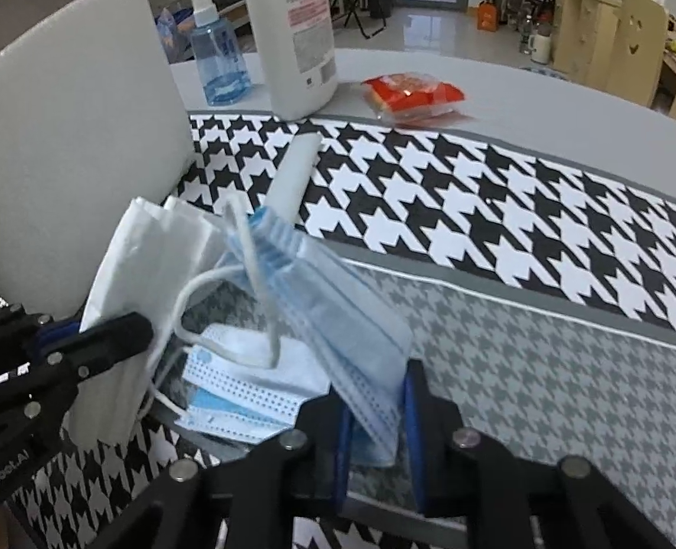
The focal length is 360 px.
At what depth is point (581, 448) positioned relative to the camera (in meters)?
0.113

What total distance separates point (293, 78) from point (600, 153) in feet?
0.810

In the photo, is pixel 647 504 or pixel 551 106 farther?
pixel 551 106

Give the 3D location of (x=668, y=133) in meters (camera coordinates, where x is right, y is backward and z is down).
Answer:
(0.327, -0.228, -0.146)

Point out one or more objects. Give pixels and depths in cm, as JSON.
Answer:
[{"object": "folded face mask", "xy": [342, 312], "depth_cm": 10.0}]

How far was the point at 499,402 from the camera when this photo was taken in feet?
0.438

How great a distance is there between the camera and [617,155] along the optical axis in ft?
0.699

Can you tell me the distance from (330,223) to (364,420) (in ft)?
0.426

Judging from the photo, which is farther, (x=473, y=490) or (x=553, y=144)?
(x=553, y=144)

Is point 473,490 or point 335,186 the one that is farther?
point 335,186

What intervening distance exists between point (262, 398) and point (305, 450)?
64 mm

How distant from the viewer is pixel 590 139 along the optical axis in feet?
0.744

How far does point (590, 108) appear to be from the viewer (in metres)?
0.255

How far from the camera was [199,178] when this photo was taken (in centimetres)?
25.5

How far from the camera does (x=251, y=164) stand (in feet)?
0.830

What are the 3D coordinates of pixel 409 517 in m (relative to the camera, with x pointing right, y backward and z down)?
(0.025, -0.113, 0.093)

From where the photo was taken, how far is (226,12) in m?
1.534

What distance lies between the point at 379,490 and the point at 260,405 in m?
0.057
